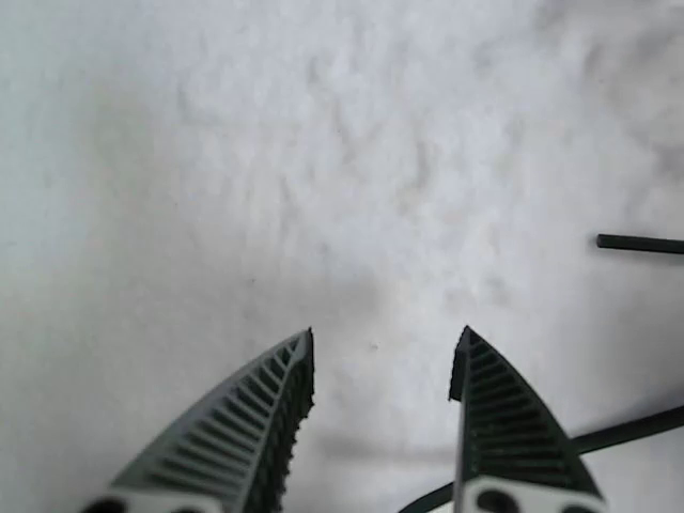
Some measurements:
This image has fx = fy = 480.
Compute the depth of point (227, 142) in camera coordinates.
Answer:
178 mm
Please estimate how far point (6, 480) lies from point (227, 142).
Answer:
154 mm
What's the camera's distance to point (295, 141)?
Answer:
173 mm
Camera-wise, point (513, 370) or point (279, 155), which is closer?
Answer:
point (513, 370)
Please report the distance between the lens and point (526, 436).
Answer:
89 mm
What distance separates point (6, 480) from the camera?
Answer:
183 mm
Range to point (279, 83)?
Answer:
176 mm
